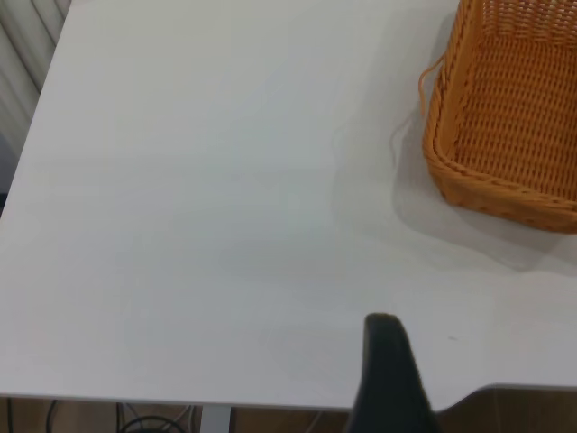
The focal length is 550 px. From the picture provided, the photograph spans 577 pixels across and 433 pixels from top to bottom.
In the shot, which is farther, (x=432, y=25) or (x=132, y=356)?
(x=432, y=25)

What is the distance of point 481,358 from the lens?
1.473ft

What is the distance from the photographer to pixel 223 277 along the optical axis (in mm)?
483

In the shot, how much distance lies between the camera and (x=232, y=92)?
1.914 ft

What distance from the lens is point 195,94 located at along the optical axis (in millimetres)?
582

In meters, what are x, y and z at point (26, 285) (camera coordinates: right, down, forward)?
(-0.231, 0.054, 0.481)

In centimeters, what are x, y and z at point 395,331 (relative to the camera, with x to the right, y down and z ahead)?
(2.1, 2.2, 11.4)

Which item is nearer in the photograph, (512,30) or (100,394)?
(100,394)

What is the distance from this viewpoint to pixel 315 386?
1.432 feet

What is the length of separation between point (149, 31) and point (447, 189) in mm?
378

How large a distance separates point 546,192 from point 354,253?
188 mm

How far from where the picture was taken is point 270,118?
22.37 inches

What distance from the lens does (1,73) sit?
670 mm

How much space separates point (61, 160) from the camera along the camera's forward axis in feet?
1.779

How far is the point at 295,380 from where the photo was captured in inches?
17.27

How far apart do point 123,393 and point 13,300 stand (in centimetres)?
13.2

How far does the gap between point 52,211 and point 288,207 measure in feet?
0.714

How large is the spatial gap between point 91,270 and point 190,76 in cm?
23.4

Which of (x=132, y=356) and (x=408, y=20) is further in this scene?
(x=408, y=20)

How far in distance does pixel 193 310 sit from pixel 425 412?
0.397 m

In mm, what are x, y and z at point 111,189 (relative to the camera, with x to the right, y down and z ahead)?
(-174, -32, 527)
